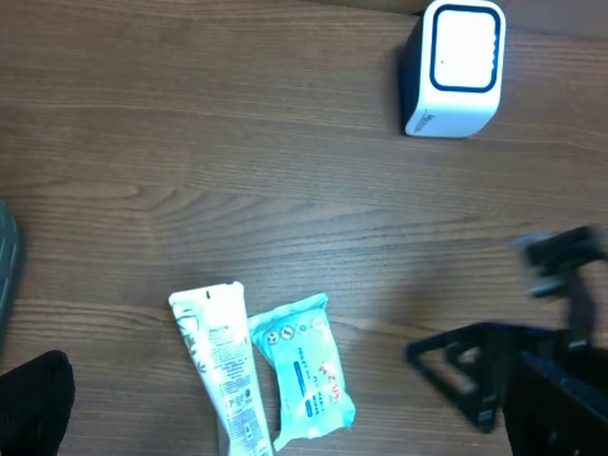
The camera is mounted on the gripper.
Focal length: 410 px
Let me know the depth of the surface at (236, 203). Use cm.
43.4 centimeters
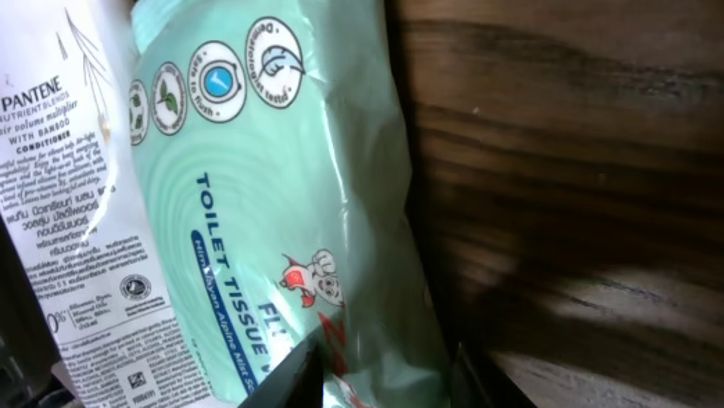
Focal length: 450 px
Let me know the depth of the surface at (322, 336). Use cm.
8.6 centimeters
